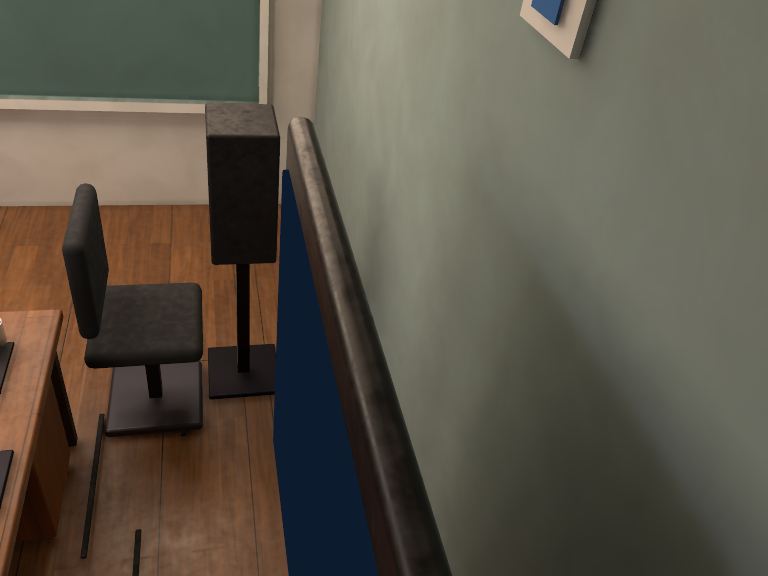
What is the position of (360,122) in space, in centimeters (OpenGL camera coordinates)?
(-11.1, 78.4, -318.6)

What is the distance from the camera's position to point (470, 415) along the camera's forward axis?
6.380ft

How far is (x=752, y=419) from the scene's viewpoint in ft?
3.01

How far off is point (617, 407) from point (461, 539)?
3.341 ft

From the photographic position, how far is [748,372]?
0.92 meters

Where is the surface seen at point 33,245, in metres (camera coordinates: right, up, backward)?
(-2.173, 0.263, -4.170)

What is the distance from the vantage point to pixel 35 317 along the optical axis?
8.640 ft

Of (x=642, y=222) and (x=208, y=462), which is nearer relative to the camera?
(x=642, y=222)

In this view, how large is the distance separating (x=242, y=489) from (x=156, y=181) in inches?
96.03

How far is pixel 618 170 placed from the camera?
3.917 feet

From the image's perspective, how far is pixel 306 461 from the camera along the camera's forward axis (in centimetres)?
129.2

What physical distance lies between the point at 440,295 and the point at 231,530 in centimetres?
146.8

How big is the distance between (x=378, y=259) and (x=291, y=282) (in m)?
1.54

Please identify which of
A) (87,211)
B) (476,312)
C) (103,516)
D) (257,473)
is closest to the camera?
(476,312)

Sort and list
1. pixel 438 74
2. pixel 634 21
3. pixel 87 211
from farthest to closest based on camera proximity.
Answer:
pixel 87 211 → pixel 438 74 → pixel 634 21

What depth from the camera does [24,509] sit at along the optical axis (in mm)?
2533

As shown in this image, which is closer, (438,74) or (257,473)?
(438,74)

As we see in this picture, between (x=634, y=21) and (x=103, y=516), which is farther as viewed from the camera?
(x=103, y=516)

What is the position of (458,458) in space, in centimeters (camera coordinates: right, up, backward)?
(22.8, -52.2, -205.7)

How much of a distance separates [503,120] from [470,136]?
8.58 inches

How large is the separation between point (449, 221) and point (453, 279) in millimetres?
178

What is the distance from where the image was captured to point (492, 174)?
172.6 cm

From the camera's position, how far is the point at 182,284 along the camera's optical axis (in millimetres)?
3192
